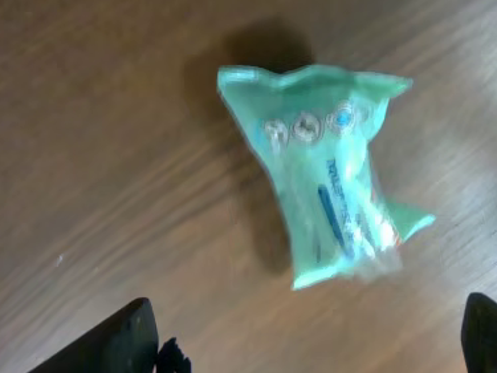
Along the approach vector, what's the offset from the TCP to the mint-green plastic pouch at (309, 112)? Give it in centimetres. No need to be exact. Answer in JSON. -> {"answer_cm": 10}
